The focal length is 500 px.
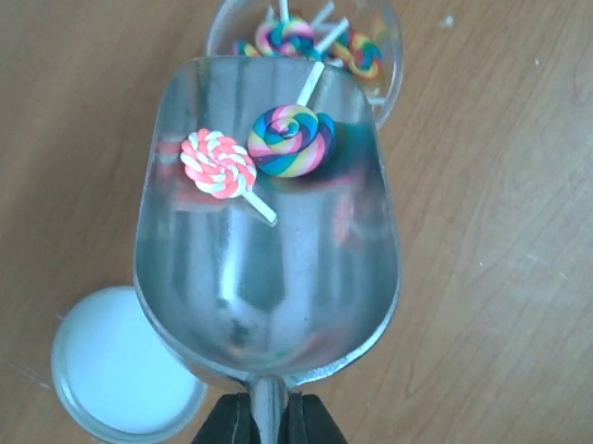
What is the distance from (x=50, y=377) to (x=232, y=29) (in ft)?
0.696

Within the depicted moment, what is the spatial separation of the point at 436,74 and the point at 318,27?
6.8cm

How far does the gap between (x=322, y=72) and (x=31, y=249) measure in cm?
20.5

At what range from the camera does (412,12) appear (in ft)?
0.866

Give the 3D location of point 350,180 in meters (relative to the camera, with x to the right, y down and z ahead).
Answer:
(0.014, -0.011, 0.130)

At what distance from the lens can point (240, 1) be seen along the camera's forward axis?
0.782ft

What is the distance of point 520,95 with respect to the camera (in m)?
0.262

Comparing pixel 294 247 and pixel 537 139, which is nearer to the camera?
pixel 294 247

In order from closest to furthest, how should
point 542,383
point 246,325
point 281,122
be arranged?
point 246,325 → point 281,122 → point 542,383

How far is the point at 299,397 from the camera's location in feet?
0.277

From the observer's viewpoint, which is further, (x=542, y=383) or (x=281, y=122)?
(x=542, y=383)

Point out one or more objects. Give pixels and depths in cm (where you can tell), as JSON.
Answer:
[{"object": "pink swirl lollipop", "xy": [219, 162], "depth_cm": 13.0}, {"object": "metal scoop", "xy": [266, 270], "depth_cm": 12.0}, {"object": "small clear jar", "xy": [374, 36]}]

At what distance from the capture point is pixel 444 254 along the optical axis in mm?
262

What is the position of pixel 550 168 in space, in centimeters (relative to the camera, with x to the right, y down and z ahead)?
(12.9, -2.7, 26.1)

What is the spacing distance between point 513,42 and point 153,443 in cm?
28.4

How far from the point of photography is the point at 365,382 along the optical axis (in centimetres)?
26.2

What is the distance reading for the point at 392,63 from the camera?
0.248 metres

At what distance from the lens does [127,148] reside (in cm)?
26.7
